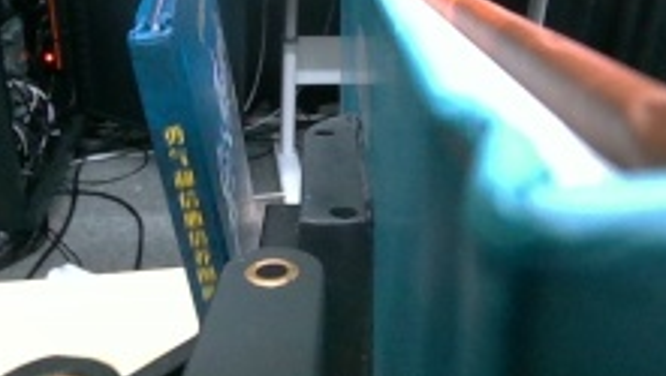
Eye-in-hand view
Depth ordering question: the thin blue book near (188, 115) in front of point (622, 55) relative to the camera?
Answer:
yes
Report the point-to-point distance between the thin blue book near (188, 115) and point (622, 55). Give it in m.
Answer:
2.52 metres
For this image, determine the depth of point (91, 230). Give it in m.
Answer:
1.66 metres
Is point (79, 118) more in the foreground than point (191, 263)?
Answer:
no
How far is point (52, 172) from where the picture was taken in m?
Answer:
1.69 metres
